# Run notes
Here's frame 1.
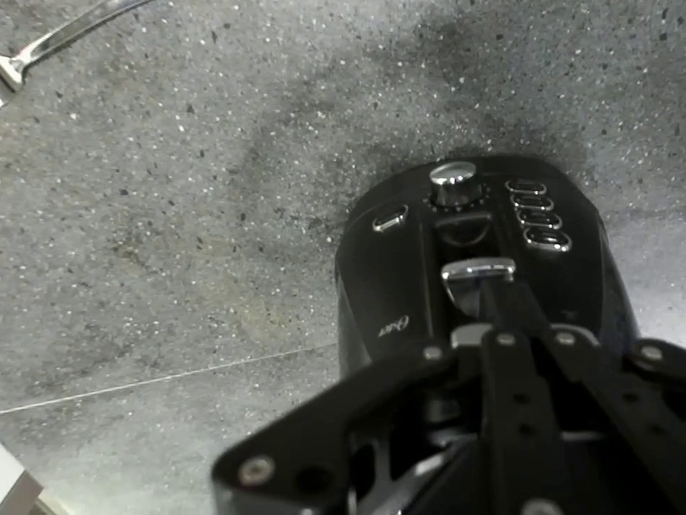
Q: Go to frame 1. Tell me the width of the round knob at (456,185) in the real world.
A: 2.2 cm
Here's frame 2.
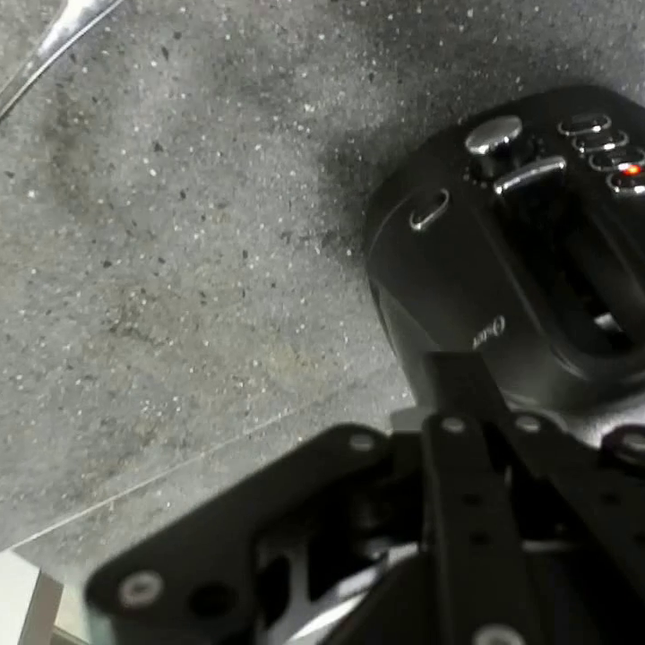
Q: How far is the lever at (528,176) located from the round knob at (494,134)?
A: 2.3 cm
